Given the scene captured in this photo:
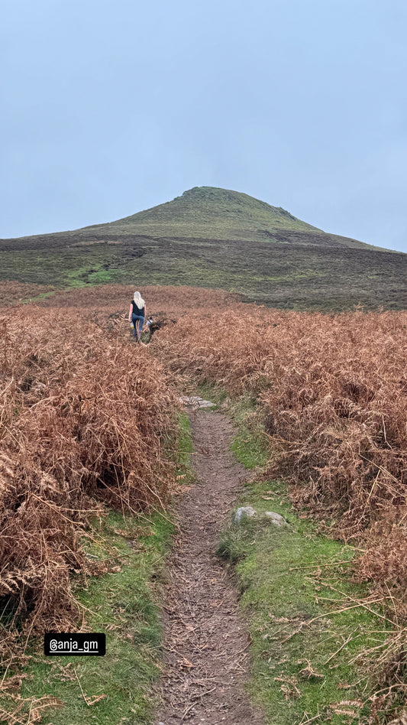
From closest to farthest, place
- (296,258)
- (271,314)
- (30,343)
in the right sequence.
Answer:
(30,343)
(271,314)
(296,258)

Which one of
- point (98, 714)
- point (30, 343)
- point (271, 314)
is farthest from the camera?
point (271, 314)

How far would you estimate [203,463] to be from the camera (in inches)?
352

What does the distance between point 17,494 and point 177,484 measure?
137 inches

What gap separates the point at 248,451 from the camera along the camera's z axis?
8.79 meters

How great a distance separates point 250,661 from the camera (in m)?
4.30

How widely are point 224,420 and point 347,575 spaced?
6.26 metres

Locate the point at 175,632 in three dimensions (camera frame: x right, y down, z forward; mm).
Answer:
(-277, 2648, 4797)

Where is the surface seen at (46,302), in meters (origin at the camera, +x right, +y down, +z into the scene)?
(-10.35, -3.96, 32.31)

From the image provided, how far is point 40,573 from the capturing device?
3.96 meters

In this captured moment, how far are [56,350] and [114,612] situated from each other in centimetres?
528

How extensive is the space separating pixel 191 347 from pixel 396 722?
42.7 ft

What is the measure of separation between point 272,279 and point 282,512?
4575cm

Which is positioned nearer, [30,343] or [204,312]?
[30,343]

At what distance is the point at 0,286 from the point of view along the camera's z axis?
39.7 meters

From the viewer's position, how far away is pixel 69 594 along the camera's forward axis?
4.20 meters

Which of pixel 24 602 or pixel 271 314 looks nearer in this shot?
pixel 24 602

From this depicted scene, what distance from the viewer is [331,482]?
625 centimetres

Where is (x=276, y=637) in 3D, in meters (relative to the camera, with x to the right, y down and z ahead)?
(0.65, 2.45, 4.36)

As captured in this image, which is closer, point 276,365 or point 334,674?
point 334,674

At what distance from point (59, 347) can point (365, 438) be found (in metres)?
5.60

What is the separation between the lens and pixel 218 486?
8.04 m

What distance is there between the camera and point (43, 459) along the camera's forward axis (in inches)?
204
